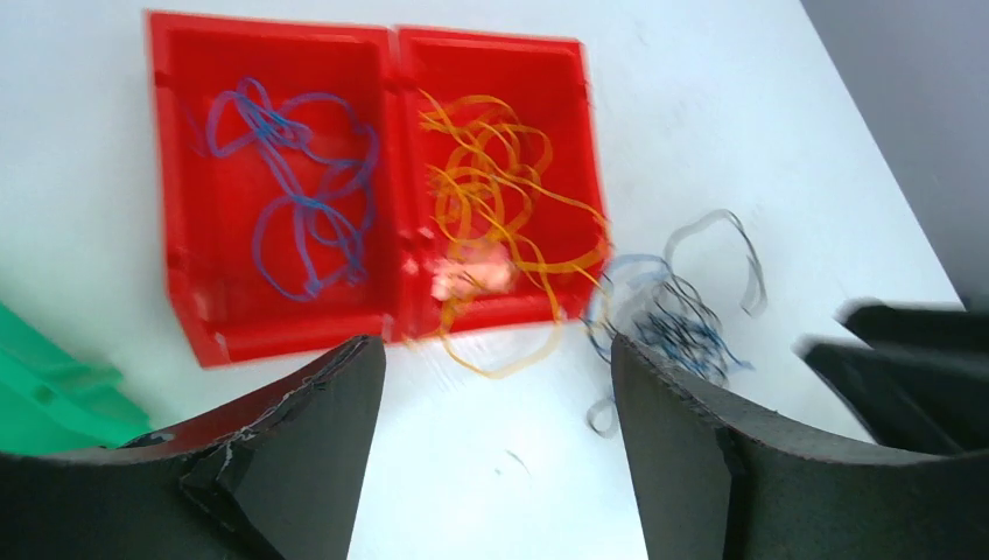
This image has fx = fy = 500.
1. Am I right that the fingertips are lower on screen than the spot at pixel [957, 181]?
Yes.
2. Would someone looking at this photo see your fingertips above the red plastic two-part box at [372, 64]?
No.
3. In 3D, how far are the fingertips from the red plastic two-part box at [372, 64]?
About 0.216 m.
